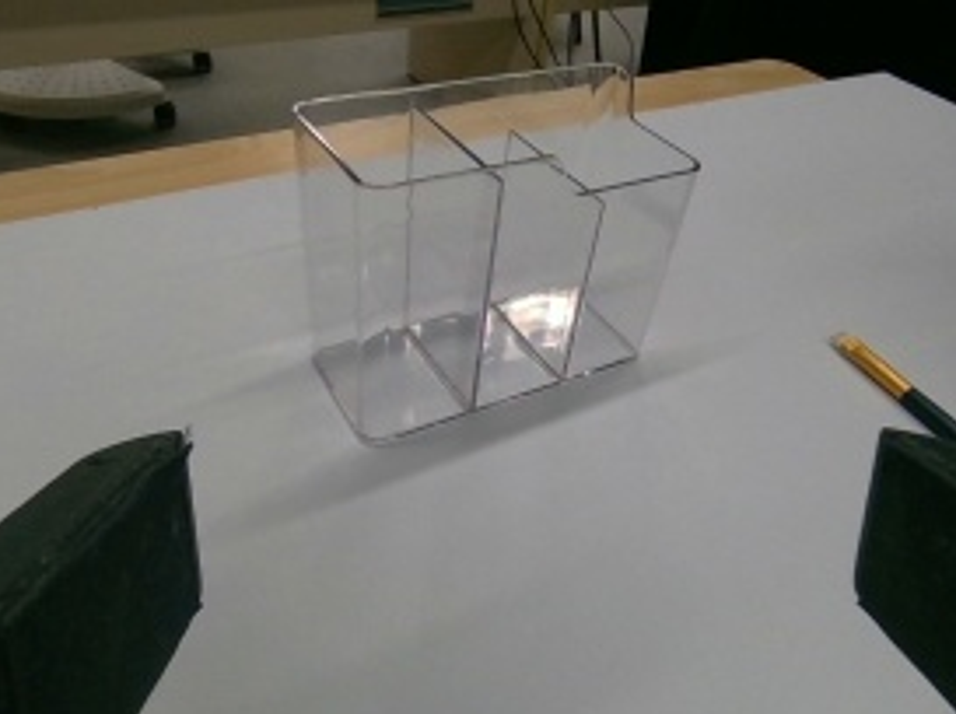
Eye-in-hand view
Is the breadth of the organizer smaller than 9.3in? Yes.
